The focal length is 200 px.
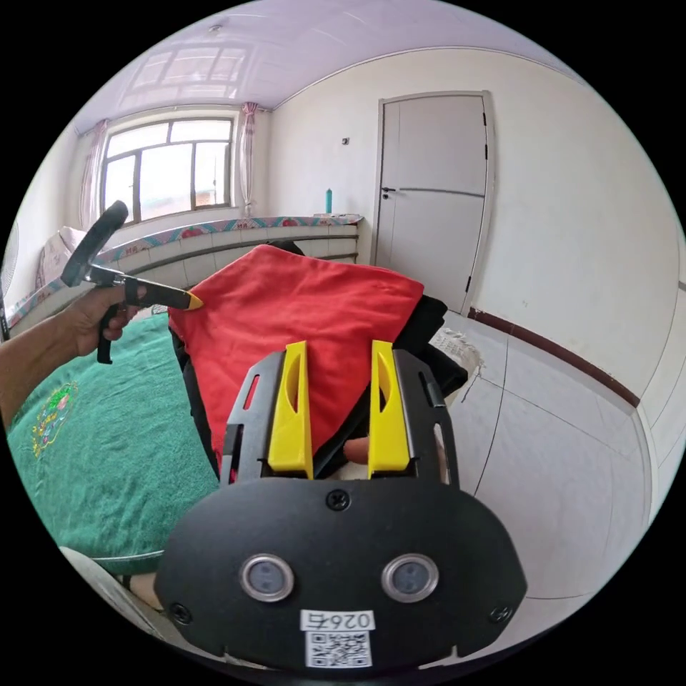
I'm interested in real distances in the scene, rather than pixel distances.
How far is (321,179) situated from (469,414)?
3.510 m

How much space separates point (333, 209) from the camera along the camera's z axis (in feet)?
8.633

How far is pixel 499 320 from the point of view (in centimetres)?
183.7

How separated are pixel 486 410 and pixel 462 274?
1.557m

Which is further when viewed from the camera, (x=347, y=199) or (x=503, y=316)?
(x=347, y=199)

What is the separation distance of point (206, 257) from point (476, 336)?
261.2 centimetres

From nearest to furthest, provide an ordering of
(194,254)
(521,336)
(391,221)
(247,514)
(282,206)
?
(247,514) → (194,254) → (521,336) → (391,221) → (282,206)

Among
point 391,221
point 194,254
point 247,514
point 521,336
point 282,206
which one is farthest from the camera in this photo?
point 282,206

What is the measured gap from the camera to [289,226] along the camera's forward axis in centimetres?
188.9

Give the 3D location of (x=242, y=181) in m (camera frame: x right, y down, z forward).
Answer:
(-2.034, -3.238, 2.843)

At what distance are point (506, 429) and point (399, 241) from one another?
2298mm

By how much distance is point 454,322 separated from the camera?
6.344 ft

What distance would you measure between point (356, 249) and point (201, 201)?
3.188 m

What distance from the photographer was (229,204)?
304.5cm

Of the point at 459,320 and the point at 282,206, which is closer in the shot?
the point at 459,320

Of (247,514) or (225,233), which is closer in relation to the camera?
(247,514)

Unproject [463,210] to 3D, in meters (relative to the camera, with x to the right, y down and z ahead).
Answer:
(1.224, -1.425, 1.603)

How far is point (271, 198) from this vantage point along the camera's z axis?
130.49 inches

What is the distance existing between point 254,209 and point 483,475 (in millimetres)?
4991

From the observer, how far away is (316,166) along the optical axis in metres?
2.402

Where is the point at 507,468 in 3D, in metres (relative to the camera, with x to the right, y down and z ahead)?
(0.810, 0.607, 0.698)

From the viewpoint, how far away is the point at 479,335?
1765 millimetres

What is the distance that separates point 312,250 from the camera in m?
2.252
